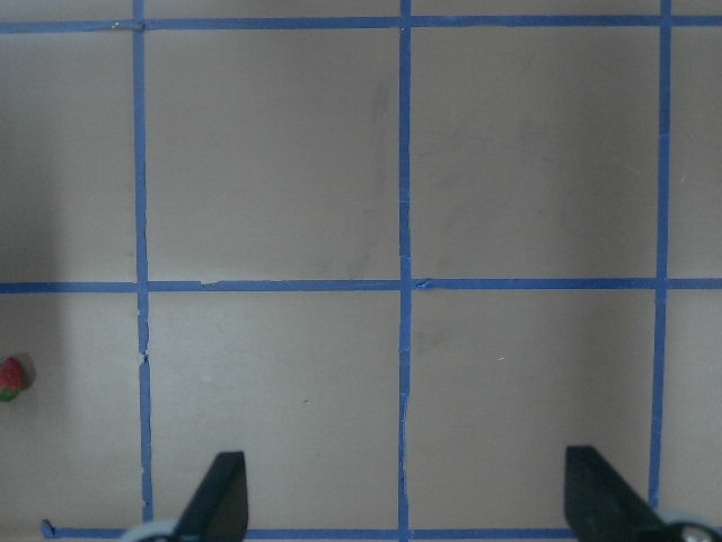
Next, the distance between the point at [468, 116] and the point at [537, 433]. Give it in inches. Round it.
12
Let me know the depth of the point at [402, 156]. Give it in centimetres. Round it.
48
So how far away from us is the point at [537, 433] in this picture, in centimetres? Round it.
49
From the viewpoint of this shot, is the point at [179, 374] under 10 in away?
no
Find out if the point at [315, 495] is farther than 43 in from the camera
no
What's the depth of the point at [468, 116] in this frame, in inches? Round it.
19
